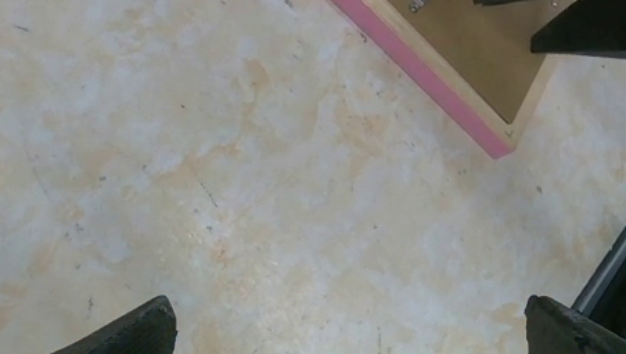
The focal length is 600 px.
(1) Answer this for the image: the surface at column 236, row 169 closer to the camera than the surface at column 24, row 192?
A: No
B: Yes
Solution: A
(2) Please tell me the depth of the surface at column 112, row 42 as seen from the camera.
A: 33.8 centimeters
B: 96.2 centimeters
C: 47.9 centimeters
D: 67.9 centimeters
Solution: A
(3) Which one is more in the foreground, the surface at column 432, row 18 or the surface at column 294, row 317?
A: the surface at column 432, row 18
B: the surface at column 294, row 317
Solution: B
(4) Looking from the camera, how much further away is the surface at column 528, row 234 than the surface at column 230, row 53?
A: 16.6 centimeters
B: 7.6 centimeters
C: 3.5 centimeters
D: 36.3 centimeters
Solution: B
